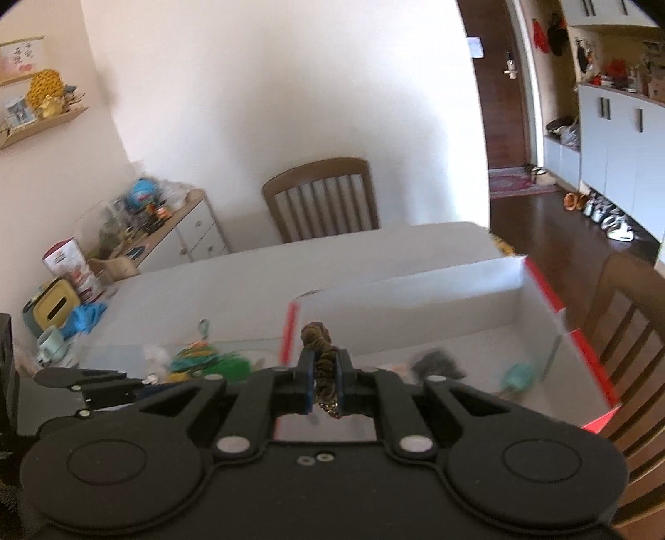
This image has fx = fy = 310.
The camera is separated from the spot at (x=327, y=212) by 1302 millimeters.
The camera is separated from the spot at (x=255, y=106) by 1101 millimeters.
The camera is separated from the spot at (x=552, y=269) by 1421 millimeters.
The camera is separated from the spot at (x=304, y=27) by 885 millimeters.
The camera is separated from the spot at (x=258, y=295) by 577 millimeters.
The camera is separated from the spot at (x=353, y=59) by 958 millimeters.
